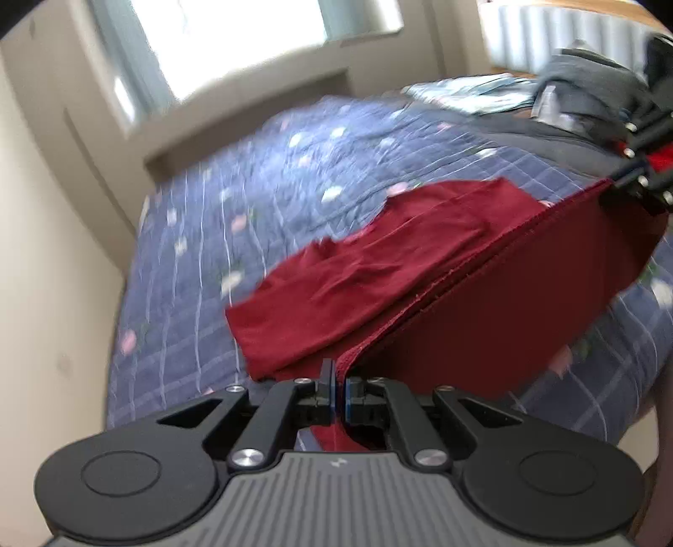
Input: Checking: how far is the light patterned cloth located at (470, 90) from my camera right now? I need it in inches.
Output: Around 41.3 inches.
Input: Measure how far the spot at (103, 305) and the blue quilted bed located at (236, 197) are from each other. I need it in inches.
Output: Around 49.7 inches.
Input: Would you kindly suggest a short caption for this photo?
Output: Robot gripper handling fabric in a bedroom
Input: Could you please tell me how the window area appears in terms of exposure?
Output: The window is very bright and looks overexposed.
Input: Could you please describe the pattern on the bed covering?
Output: It has pale crossing lines with scattered light-coloured flowers.
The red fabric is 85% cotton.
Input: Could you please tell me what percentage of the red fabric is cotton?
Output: The red fabric is 85% cotton.
